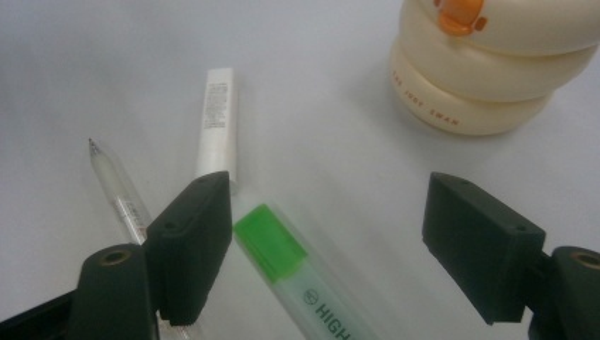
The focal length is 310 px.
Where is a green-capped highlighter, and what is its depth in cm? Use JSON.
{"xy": [323, 315], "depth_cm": 14.5}
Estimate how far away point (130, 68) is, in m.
0.244
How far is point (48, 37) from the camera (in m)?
0.266
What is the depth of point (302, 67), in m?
0.235
